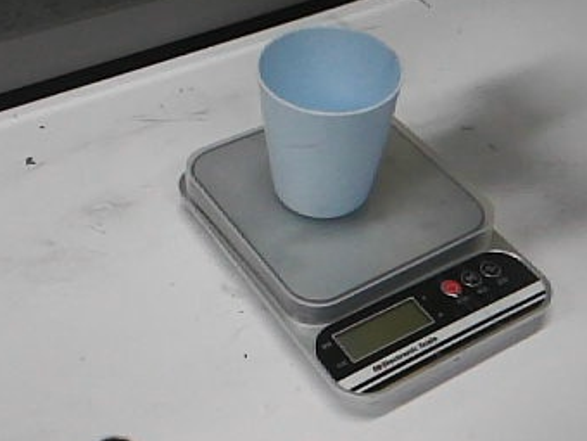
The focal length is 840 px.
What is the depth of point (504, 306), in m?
0.46
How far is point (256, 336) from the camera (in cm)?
46.9
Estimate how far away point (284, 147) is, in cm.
43.9
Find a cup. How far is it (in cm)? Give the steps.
Location: (330, 80)
Edge pixels: (329, 28), (329, 217)
Size in pixels = 217 − 28 = 189 px
Real size ≈ 10.0 cm
Depth = focal length × real size ÷ size in pixels = 840 × 10.0 ÷ 189 = 44.4 cm
